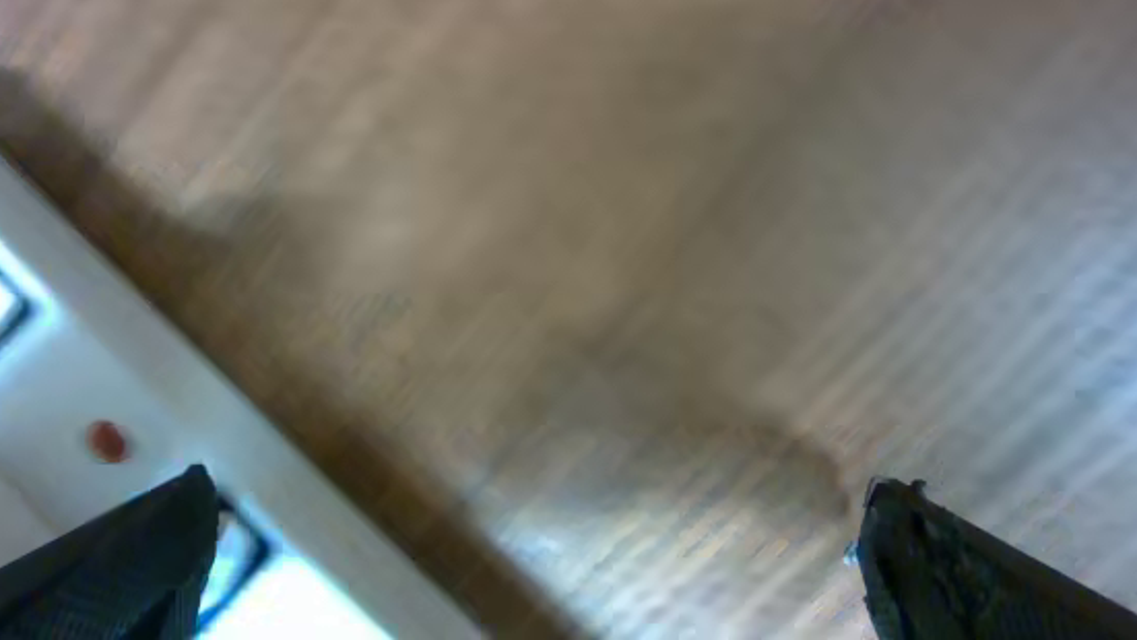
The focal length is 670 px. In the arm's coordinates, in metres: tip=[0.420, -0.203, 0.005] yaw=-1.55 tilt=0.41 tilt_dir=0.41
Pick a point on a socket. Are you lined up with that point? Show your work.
Socket: at (11, 411)
Where the gripper would land: (555, 472)
Offset right in the image ≈ -0.083 m
Offset up in the image ≈ 0.012 m
Image right, in the arm's axes = (cos(yaw), sin(yaw)) = (cos(-1.55), sin(-1.55)) = (0.021, -1.000)
Image up, in the arm's axes = (-sin(yaw), cos(yaw)) = (1.000, 0.021)
Move = offset right × image right + offset up × image up = -0.083 × (0.021, -1.000) + 0.012 × (1.000, 0.021) = (0.010, 0.083) m
Goal = tip + move = (0.420, -0.203) + (0.010, 0.083) = (0.430, -0.120) m
Length of the move = √(0.010² + 0.083²) = 0.084 m
Lined up (within 0.02 m)? 0.084 ≥ 0.02, so no
